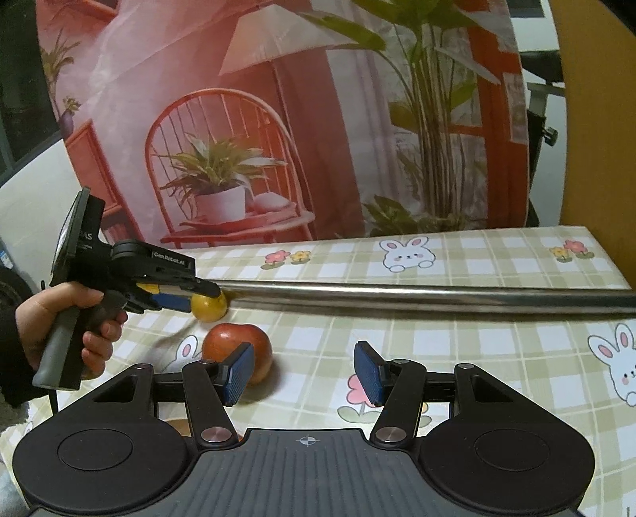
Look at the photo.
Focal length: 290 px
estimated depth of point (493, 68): 37 cm
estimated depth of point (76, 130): 62 cm
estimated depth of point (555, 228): 34 cm
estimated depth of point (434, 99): 45 cm
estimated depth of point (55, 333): 19 cm
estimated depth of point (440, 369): 23 cm
